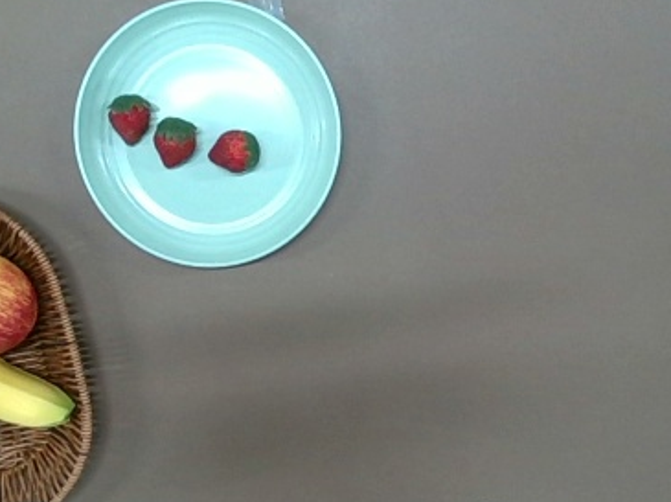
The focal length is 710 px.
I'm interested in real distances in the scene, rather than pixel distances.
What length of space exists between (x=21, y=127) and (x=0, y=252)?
0.10 m

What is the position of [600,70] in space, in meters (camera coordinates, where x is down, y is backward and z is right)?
(-0.139, -0.555, 0.204)

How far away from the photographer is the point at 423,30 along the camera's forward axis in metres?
0.55

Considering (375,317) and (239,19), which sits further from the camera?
(375,317)

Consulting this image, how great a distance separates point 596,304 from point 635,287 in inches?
1.32

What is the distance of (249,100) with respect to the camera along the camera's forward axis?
543mm

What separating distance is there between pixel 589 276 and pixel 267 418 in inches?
11.16

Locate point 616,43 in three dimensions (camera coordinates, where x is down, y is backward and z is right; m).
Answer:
(-0.160, -0.553, 0.216)

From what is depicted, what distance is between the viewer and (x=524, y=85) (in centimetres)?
55.5

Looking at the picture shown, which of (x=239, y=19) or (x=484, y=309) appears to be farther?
(x=484, y=309)

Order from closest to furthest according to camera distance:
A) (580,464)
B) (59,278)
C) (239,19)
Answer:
(239,19) < (59,278) < (580,464)

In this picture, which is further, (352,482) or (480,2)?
(352,482)

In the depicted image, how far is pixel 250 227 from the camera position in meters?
0.55

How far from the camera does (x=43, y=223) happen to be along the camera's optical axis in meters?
0.55

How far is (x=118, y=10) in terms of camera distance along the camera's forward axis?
0.54 m

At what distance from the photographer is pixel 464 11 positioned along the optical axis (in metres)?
0.55

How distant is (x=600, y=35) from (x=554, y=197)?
12.8 cm

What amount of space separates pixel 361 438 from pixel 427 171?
8.80 inches

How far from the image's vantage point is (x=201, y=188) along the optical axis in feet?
1.80

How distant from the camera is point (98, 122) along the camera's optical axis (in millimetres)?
531

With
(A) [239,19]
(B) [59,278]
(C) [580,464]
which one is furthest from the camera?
(C) [580,464]

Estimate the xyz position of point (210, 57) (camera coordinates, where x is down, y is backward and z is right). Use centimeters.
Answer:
(-14.6, -53.7, -9.5)

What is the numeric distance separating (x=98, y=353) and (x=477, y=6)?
40.4 centimetres
